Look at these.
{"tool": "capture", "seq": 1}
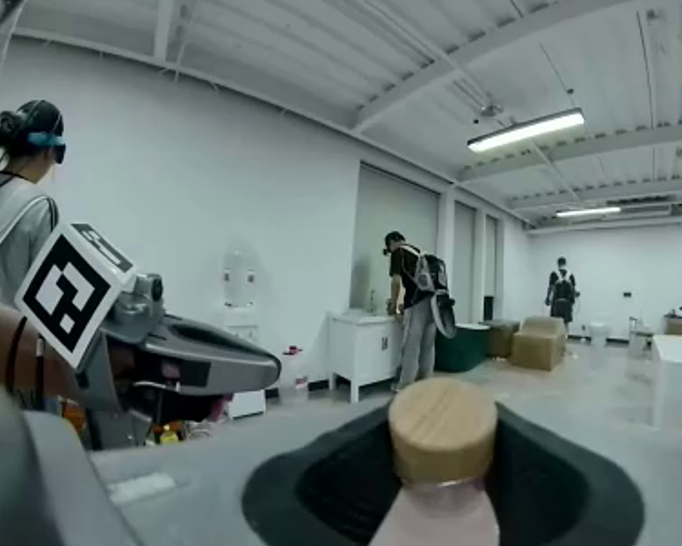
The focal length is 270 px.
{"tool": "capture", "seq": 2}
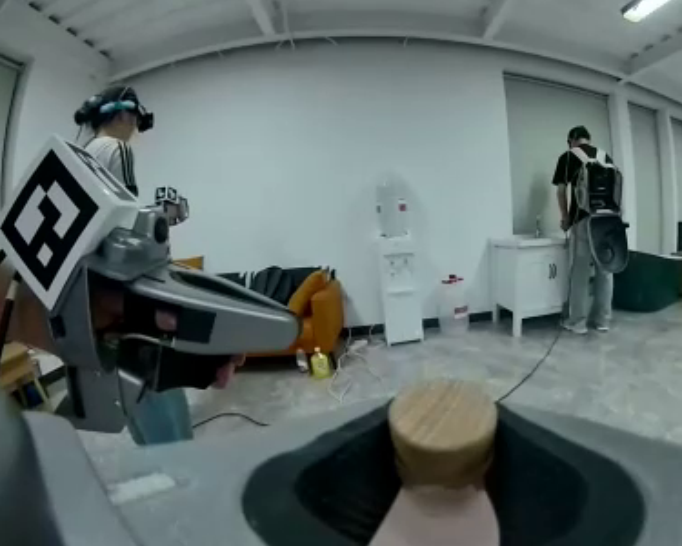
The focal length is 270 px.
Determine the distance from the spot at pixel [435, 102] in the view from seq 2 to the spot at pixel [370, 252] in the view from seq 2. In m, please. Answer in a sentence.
The distance separating the spot at pixel [435, 102] in the view from seq 2 and the spot at pixel [370, 252] in the view from seq 2 is roughly 1.48 m.

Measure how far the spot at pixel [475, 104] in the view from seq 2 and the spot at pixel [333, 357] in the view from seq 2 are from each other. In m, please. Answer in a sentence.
Going straight from the spot at pixel [475, 104] in the view from seq 2 to the spot at pixel [333, 357] in the view from seq 2 covers 2.49 m.

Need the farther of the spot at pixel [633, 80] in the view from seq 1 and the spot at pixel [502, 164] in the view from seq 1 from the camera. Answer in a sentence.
Of the pair the spot at pixel [633, 80] in the view from seq 1 and the spot at pixel [502, 164] in the view from seq 1, the one farther out is the spot at pixel [502, 164] in the view from seq 1.

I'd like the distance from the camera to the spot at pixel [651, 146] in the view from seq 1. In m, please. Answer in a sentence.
From where the picture was taken, the spot at pixel [651, 146] in the view from seq 1 is about 1.48 m away.

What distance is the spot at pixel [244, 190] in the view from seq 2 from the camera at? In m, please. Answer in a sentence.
The spot at pixel [244, 190] in the view from seq 2 has a depth from the camera of 2.49 m.

